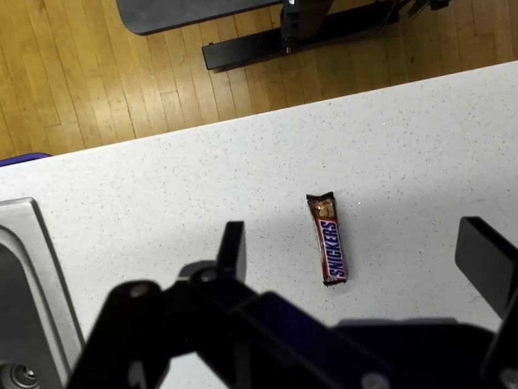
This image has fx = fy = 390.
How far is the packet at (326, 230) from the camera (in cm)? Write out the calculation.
Physical size ~ 11.4 cm
Edge pixels: (320, 195), (337, 283)
Apparent size = sqrt((337 - 320)**2 + (283 - 195)**2) = 90 px
Depth = focal length * physical size / apparent size = 390 * 11.4 / 90 = 49.4 cm
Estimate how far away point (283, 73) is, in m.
1.293
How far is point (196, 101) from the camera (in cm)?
130.9
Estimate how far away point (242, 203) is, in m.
0.493
